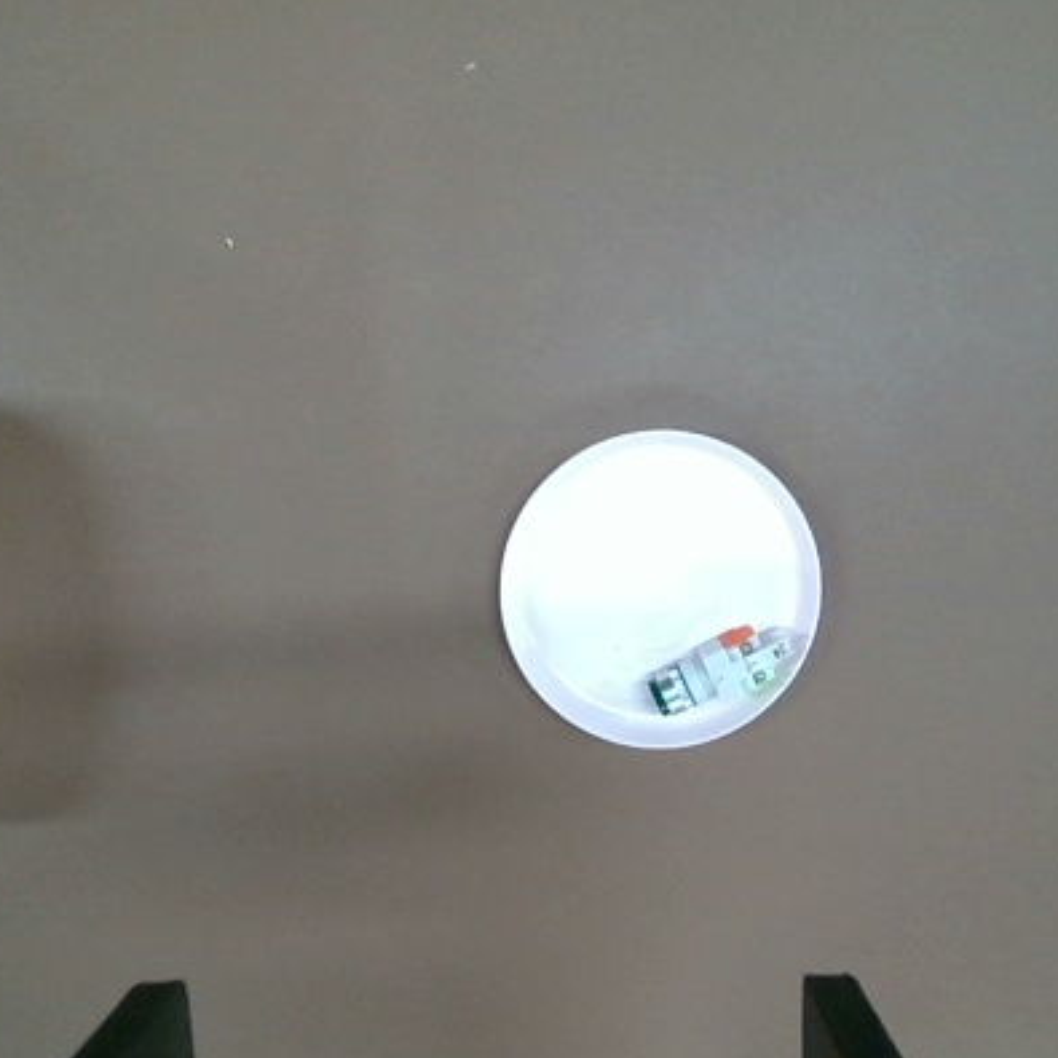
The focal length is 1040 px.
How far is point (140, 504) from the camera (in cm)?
61.9
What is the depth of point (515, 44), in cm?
57.3
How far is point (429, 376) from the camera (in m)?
0.603
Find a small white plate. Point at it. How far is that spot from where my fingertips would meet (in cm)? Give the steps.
Where the fingertips would meet: at (497, 997), depth ≈ 16.4 cm
Small white plate: at (657, 542), depth ≈ 61.4 cm
Forward = object depth − fingertip depth = 61.4 − 16.4 = 45.0 cm
Right of the fingertips ≈ 6.5 cm
Down from the fingertips ≈ -10.6 cm
Total distance = √(forward² + right² + down²) = √(45.0² + 6.5² + (-10.6)²) = 46.7 cm
